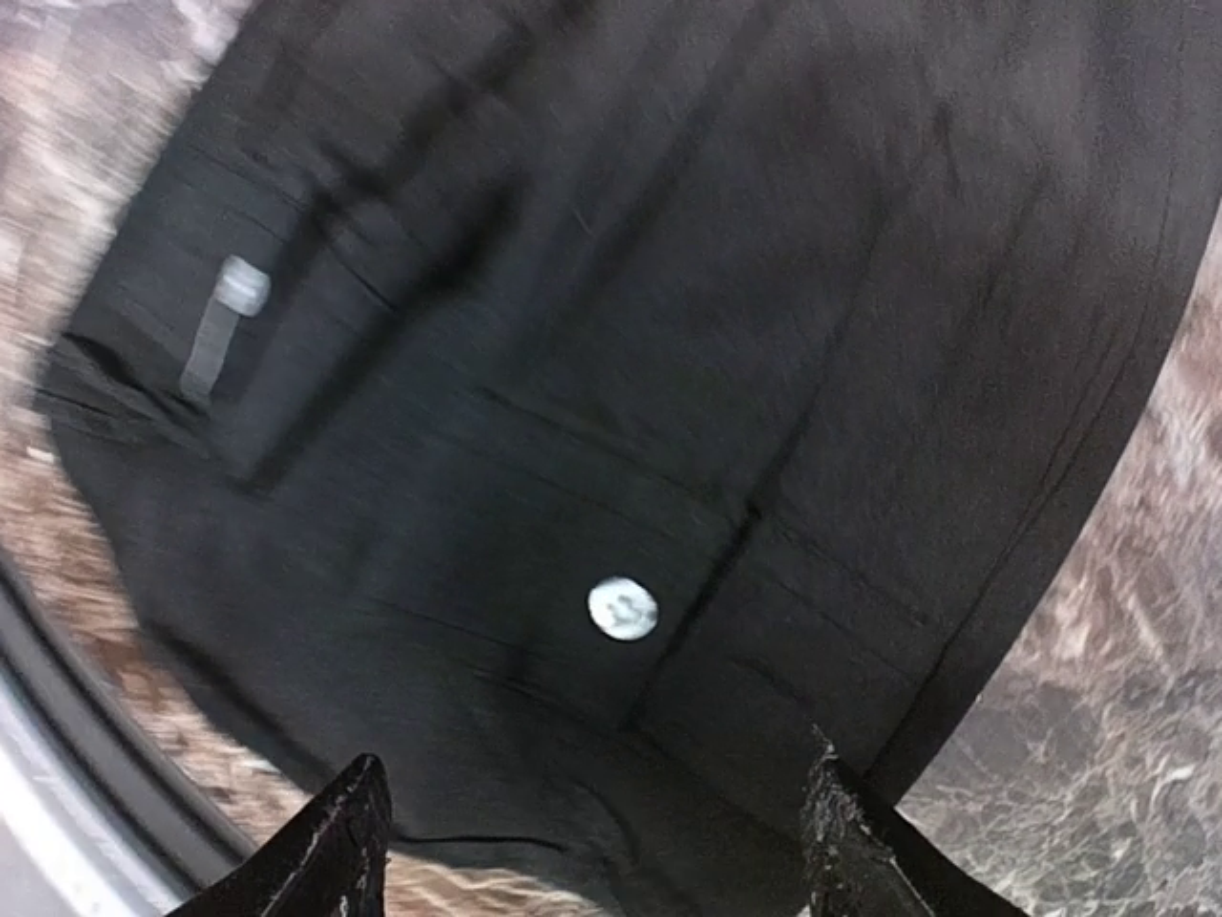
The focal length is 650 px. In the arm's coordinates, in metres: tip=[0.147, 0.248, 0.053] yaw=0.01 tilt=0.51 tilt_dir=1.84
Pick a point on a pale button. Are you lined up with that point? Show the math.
Pale button: at (621, 602)
Spot straight below the gripper: (622, 714)
Gap right in the picture ≈ 0.000 m
Gap up in the picture ≈ 0.024 m
Picture right, in the arm's axes = (cos(yaw), sin(yaw)) = (cos(0.01), sin(0.01)) = (1.000, 0.010)
Picture up, in the arm's axes = (-sin(yaw), cos(yaw)) = (-0.010, 1.000)
Move = gap right × picture right + gap up × picture up = 0.000 × (1.000, 0.010) + 0.024 × (-0.010, 1.000) = (0.000, 0.024) m
Goal = tip + move = (0.147, 0.248) + (0.000, 0.024) = (0.147, 0.272) m
Distance to move = √(0.000² + 0.024²) = 0.024 m
Lined up (within 0.02 m)? 0.024 ≥ 0.02, so no
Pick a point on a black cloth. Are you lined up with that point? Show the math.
Black cloth: at (766, 310)
Spot straight below the gripper: (622, 714)
Gap right in the picture ≈ 0.030 m
Gap up in the picture ≈ 0.082 m
Picture right, in the arm's axes = (cos(yaw), sin(yaw)) = (cos(0.01), sin(0.01)) = (1.000, 0.010)
Picture up, in the arm's axes = (-sin(yaw), cos(yaw)) = (-0.010, 1.000)
Move = gap right × picture right + gap up × picture up = 0.030 × (1.000, 0.010) + 0.082 × (-0.010, 1.000) = (0.029, 0.082) m
Goal = tip + move = (0.147, 0.248) + (0.029, 0.082) = (0.176, 0.330) m
Distance to move = √(0.029² + 0.082²) = 0.087 m
Lined up (within 0.02 m)? 0.087 ≥ 0.02, so no
